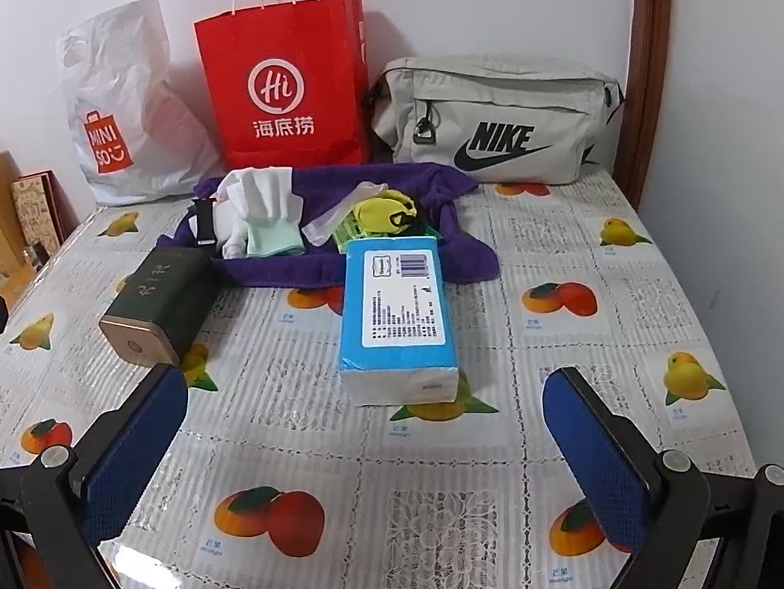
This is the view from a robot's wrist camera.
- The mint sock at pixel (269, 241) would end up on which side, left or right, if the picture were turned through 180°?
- right
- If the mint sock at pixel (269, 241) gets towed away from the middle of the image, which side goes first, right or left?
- left
